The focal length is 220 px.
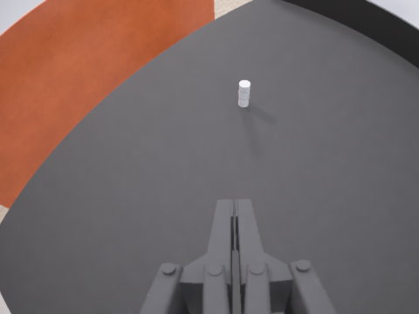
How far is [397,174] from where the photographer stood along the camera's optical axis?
290 millimetres

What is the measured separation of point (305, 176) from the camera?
1.018ft

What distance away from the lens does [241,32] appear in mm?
504

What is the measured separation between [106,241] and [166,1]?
30.10 inches

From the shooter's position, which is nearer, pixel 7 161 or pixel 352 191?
pixel 352 191

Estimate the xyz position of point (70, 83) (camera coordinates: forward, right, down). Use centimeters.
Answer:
(56.5, -43.2, -21.8)

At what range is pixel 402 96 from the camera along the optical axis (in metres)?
0.37

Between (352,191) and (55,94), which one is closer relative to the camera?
(352,191)

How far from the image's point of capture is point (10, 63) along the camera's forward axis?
1.209ft

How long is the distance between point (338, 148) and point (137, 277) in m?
0.37

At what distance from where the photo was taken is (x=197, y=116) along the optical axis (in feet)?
1.24

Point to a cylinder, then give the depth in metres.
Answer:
(243, 93), 0.350 metres

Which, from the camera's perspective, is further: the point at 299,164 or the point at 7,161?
the point at 7,161

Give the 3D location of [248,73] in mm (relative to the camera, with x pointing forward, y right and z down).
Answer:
(424, 76, -170)

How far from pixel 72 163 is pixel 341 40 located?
2.335ft

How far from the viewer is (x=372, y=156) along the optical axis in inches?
12.32

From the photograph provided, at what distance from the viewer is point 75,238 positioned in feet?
0.96

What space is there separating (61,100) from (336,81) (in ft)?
2.46
